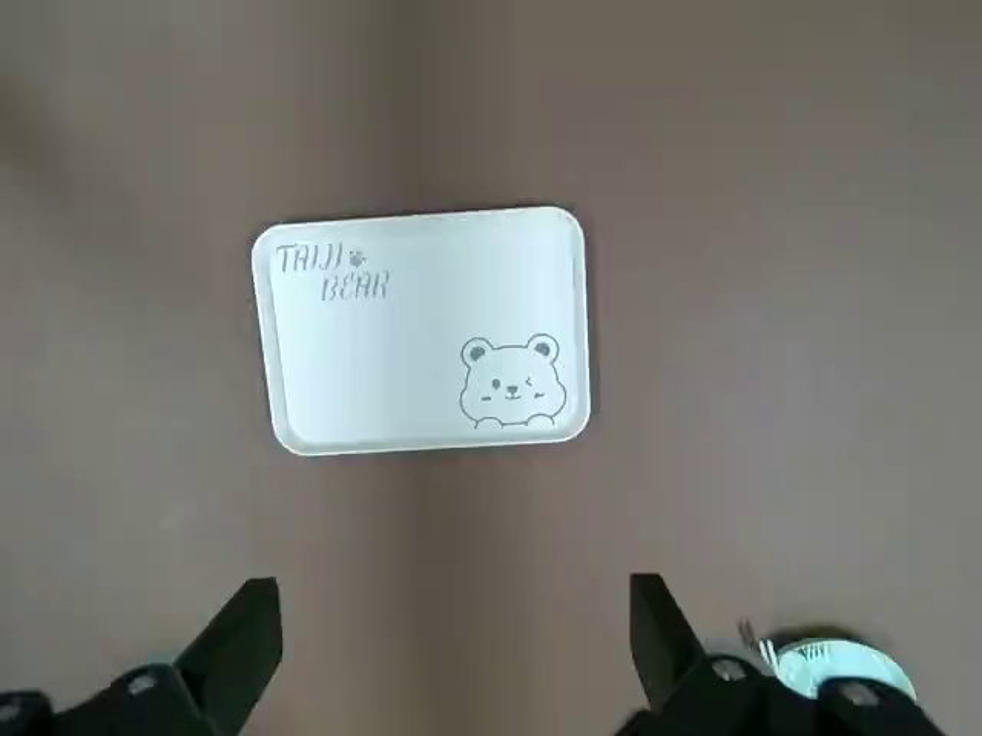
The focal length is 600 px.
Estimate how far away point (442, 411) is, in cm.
57.7
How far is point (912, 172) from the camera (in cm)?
53.1
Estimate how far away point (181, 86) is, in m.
0.53
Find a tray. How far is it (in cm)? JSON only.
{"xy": [419, 330], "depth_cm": 56.4}
